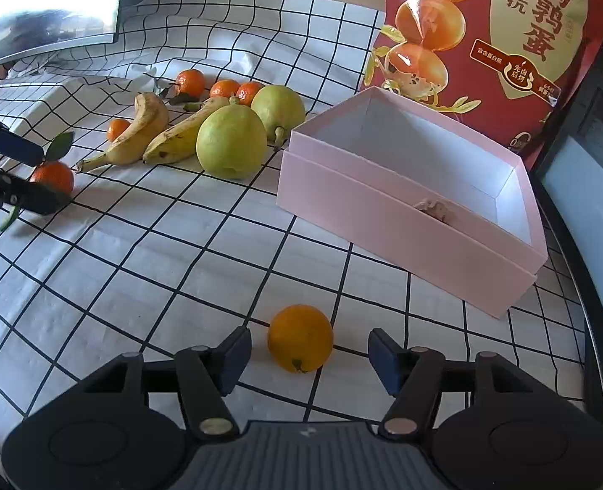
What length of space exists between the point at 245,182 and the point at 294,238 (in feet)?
0.250

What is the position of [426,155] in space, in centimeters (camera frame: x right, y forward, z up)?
(14.7, 34.0, 10.7)

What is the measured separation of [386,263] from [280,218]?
0.283ft

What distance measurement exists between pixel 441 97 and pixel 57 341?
417mm

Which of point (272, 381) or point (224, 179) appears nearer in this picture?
point (272, 381)

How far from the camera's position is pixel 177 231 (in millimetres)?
215

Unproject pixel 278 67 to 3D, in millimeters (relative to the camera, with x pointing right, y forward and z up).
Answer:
(-33, 393, 250)

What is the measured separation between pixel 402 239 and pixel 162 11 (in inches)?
21.91

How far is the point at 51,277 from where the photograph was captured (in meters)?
0.167

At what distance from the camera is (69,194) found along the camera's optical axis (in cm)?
20.4

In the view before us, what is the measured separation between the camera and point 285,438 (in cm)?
5.1

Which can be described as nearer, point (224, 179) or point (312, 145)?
point (312, 145)

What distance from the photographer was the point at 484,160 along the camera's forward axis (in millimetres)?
311

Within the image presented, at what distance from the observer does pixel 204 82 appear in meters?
0.375

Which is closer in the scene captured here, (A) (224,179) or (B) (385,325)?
(B) (385,325)

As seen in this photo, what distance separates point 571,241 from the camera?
0.242m

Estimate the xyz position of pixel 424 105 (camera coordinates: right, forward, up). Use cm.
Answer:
(14.4, 32.5, 16.6)

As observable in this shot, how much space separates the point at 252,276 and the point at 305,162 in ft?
0.277

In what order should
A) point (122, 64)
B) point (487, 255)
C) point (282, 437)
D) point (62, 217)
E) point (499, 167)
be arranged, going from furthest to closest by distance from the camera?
point (122, 64) > point (499, 167) > point (62, 217) > point (487, 255) > point (282, 437)

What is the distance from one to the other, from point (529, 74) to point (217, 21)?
446mm

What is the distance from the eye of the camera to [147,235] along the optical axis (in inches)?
8.17

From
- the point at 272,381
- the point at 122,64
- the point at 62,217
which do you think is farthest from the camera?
the point at 122,64

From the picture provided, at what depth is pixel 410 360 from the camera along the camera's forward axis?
0.289ft
